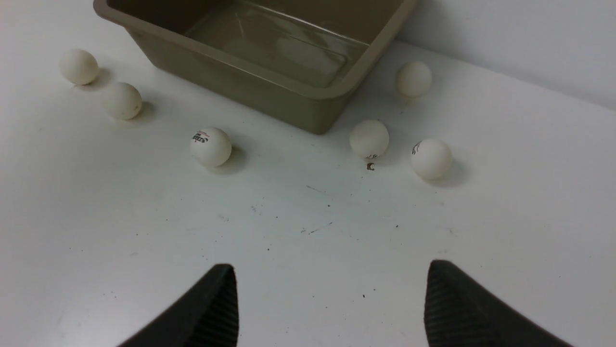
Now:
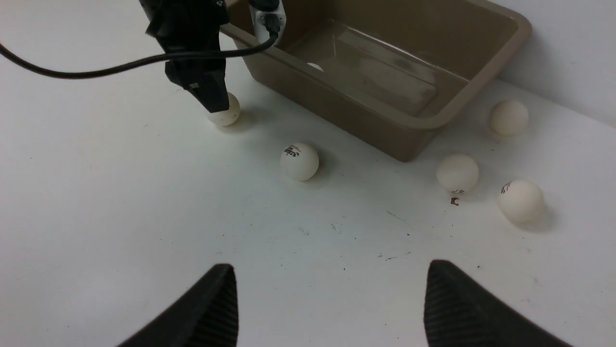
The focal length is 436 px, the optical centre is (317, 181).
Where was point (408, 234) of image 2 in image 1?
[328, 205]
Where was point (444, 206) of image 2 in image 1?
[361, 173]
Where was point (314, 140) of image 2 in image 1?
[226, 124]
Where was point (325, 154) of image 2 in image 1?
[238, 137]
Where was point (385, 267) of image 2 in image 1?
[308, 241]
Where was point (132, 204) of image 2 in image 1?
[33, 216]
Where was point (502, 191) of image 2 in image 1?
[413, 151]
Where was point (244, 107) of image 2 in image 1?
[146, 98]
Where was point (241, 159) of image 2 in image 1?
[149, 152]
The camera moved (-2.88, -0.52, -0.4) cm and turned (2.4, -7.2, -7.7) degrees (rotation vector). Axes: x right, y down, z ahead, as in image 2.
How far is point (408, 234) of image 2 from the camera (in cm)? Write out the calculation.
In image 1: (328, 205)
Lens distortion: small
Without the rotation = (328, 205) rotated by (-2.4, 7.2, 7.7) degrees = (379, 229)
Parallax in x = 379 - 408 = -29 px
Pixels from centre = 379 - 317 = 62 px
Depth = (focal length * move right - pixels from centre * move ahead) / parallax = (436 * (-2.88) - 62 * (-0.4)) / (-29) = (-1255.68 - (-24.8)) / (-29) = -1230.88 / (-29) = 42.4 cm
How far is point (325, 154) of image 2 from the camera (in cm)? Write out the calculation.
In image 1: (238, 137)
Lens distortion: small
Without the rotation = (238, 137) rotated by (-2.4, 7.2, 7.7) degrees = (299, 149)
Parallax in x = 299 - 325 = -26 px
Pixels from centre = 299 - 317 = -18 px
Depth = (focal length * move right - pixels from centre * move ahead) / parallax = (436 * (-2.88) - (-18) * (-0.4)) / (-26) = (-1255.68 - 7.2) / (-26) = -1262.88 / (-26) = 48.6 cm
